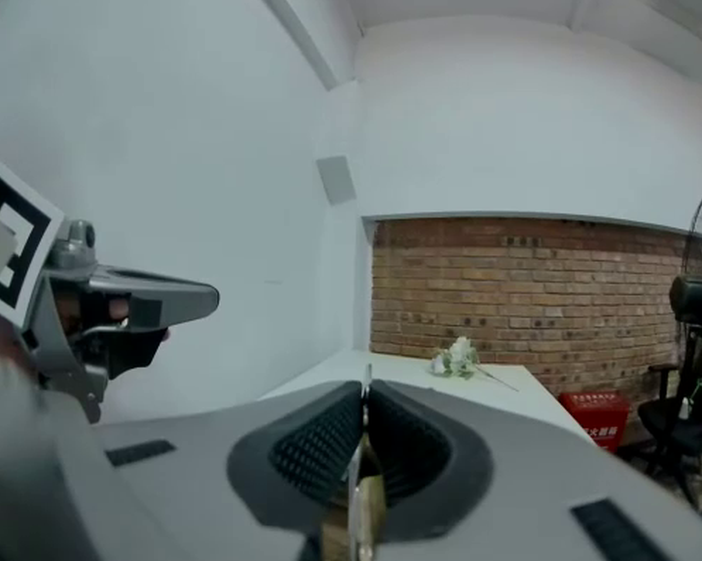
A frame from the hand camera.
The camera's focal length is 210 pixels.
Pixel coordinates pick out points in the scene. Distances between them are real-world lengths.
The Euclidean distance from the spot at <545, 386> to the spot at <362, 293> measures 111cm.
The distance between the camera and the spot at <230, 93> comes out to 47cm.
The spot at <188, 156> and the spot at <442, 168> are 100cm apart.
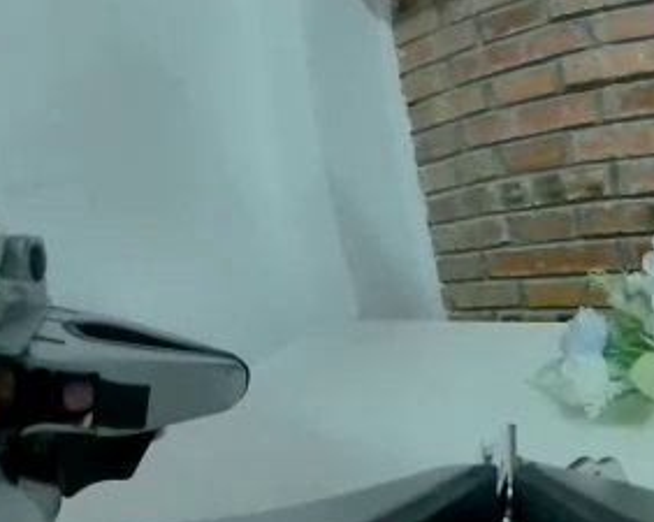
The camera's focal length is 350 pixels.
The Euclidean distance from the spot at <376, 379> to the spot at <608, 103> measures 49cm.
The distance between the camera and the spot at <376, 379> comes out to 34cm.
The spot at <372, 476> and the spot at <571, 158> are 50cm apart.
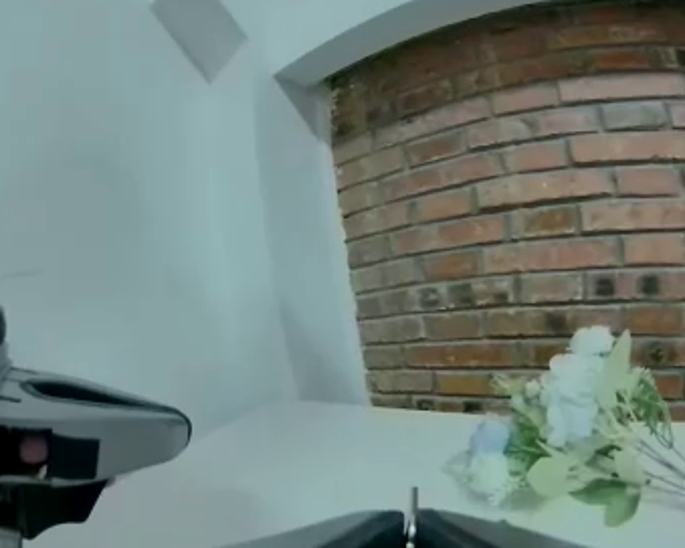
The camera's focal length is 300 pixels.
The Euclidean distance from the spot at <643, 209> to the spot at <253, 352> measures 75cm.
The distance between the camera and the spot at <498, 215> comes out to 52cm.
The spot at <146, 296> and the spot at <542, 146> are 73cm apart.
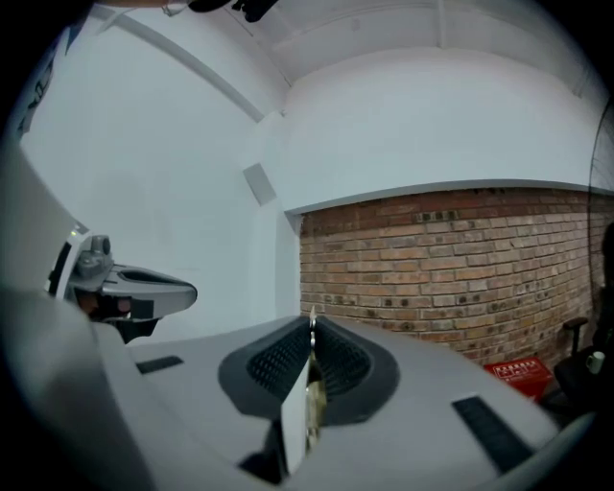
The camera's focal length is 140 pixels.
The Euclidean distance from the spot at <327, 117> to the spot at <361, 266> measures 99cm.
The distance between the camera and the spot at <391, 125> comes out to 58cm.
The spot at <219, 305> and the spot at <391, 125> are 127cm apart.
